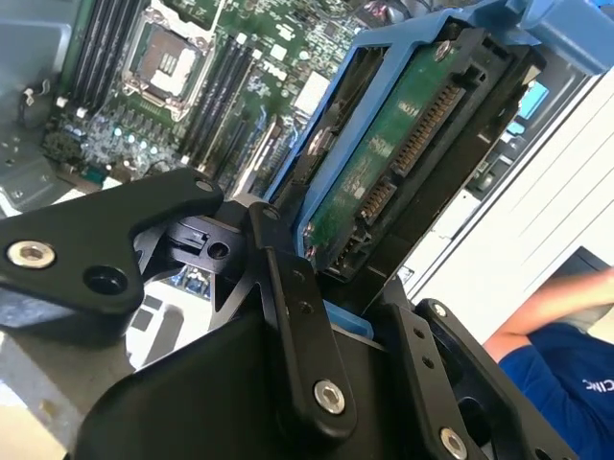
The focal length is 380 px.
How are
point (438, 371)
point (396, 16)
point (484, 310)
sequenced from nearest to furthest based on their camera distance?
point (438, 371) → point (396, 16) → point (484, 310)

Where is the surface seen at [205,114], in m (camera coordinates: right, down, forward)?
(-0.113, -0.132, 0.417)

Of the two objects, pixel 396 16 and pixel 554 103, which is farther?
pixel 396 16

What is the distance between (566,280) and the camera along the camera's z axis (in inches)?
29.74

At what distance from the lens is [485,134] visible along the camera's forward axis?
0.095 meters

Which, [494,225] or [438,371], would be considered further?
[494,225]

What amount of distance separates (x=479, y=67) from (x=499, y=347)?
2.710 feet

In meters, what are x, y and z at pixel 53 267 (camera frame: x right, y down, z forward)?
(-0.041, 0.006, 0.061)

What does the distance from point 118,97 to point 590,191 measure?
613mm

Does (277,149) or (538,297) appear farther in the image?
(538,297)

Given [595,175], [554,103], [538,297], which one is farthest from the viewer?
[538,297]

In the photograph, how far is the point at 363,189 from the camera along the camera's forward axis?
4.28 inches

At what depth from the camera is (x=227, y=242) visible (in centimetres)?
10.4

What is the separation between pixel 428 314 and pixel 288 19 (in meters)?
0.367

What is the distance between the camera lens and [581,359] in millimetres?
807

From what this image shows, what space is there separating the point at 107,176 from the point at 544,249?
600 millimetres

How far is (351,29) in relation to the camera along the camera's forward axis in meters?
0.391

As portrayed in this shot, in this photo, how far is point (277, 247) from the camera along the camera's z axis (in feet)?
0.322

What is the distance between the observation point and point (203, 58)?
1.290 ft

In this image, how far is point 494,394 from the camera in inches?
3.60

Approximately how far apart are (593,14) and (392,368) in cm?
8.3

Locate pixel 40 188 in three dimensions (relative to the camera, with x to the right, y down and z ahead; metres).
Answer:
(-0.261, -0.044, 0.367)

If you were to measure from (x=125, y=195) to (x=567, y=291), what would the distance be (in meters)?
0.868
